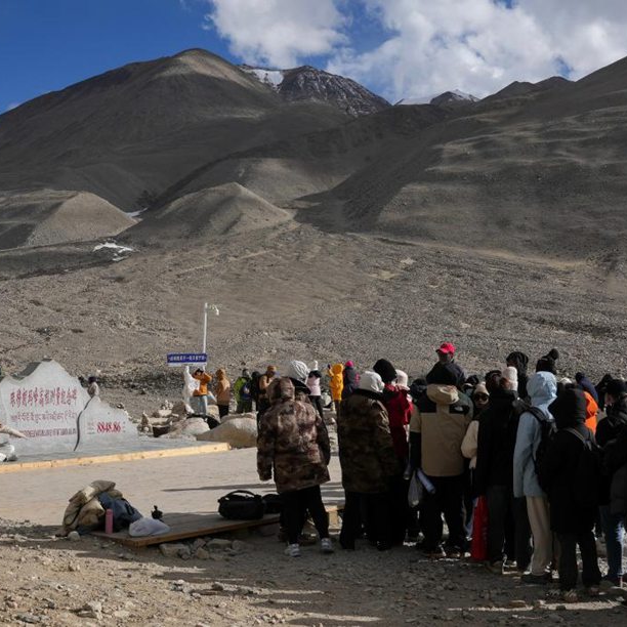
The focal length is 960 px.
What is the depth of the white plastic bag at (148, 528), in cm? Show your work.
Endpoints: (127, 532), (169, 527)
True span: about 36.8 cm
Span in the image = sqrt((169 - 127)^2 + (532 - 527)^2) = 42 px
Depth = focal length * true span / span in the image = 960 * 36.8 / 42 = 841.1 cm
